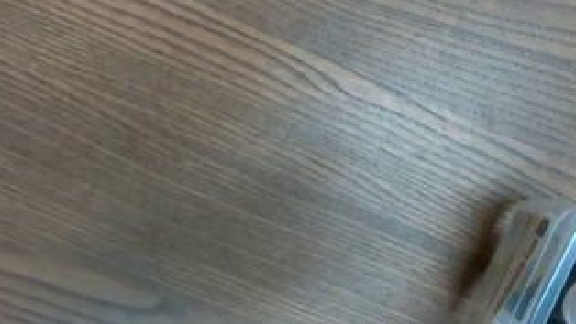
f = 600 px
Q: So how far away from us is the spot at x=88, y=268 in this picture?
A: 0.347m
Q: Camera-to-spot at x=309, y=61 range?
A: 0.341m
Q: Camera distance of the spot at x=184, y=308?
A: 0.349m
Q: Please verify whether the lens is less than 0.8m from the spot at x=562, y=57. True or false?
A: true
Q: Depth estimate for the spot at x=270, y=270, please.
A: 0.348m
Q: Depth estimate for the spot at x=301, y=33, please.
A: 0.341m
